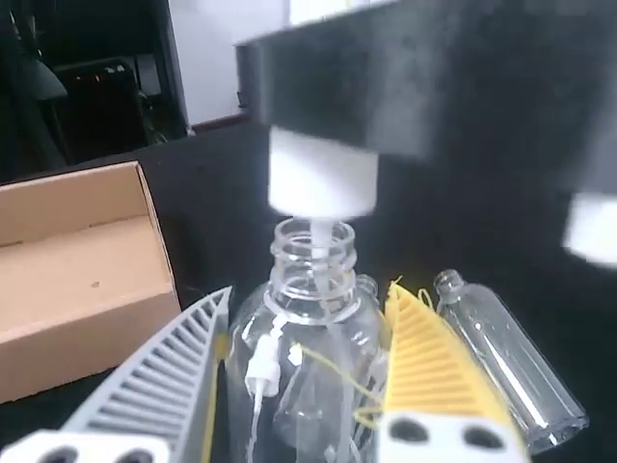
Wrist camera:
| pixel x=285, y=371 or pixel x=477, y=399 farther away | Pixel x=285, y=371. |
| camera depth of the bottle located at x=290, y=386 | 4.1 inches. |
| range delta pixel x=72, y=403 minus pixel x=92, y=437 | 7.9 inches. |
| depth reading for pixel x=124, y=38 | 62.5 inches. |
| pixel x=343, y=371 z-depth | 4.0 inches. |
| pixel x=189, y=83 distance to camera | 70.9 inches. |
| Distance (pixel x=477, y=399, the bottle located at x=290, y=386) | 1.6 inches. |
